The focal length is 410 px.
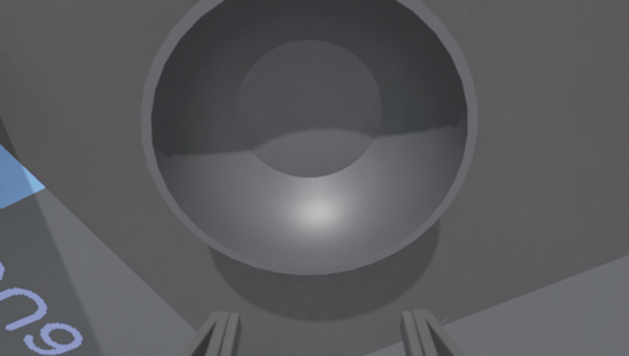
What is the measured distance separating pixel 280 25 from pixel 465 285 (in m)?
0.154

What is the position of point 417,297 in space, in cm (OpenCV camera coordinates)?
(5.3, 6.2, 20.9)

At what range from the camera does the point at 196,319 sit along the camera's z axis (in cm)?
21.2

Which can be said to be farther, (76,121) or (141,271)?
(141,271)

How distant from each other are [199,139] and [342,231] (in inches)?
2.55

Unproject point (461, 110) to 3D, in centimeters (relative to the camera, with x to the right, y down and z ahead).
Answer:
(4.5, -2.1, 12.6)

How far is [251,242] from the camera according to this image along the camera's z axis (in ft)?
0.503

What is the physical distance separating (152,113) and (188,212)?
36 mm

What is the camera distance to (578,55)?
0.150 meters

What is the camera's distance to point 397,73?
142 mm

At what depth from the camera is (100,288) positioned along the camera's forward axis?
20.0 cm

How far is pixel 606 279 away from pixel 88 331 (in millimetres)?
269

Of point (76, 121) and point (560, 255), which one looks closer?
point (76, 121)

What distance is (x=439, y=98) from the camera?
135 mm

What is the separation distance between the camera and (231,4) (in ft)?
0.373

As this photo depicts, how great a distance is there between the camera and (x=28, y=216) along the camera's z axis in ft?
0.585

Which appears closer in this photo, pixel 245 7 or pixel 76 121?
pixel 245 7

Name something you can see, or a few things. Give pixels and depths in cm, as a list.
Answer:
- bowl (308, 128): 15.7 cm
